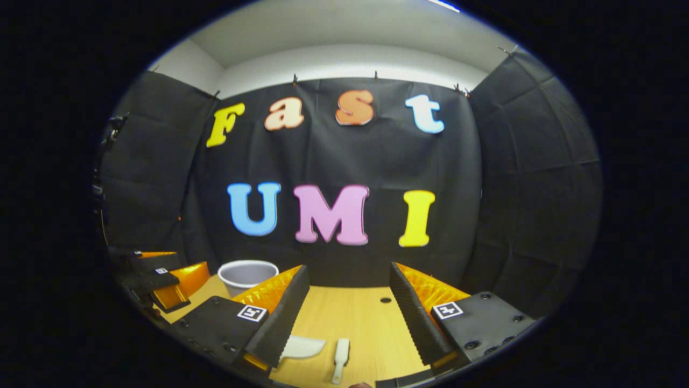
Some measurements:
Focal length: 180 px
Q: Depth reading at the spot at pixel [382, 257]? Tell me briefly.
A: 57.8 cm.
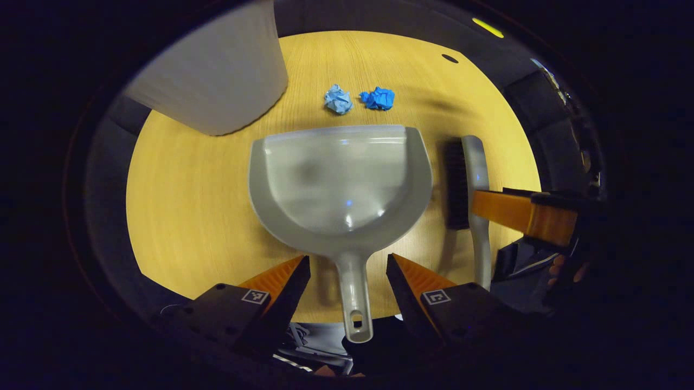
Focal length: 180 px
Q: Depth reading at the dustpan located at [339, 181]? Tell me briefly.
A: 20.9 cm.
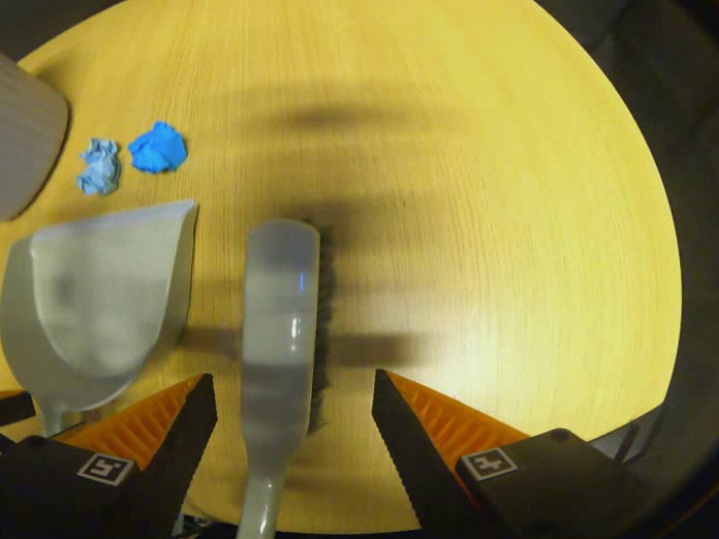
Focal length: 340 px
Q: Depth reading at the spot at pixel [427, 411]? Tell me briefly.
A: 12.1 cm.
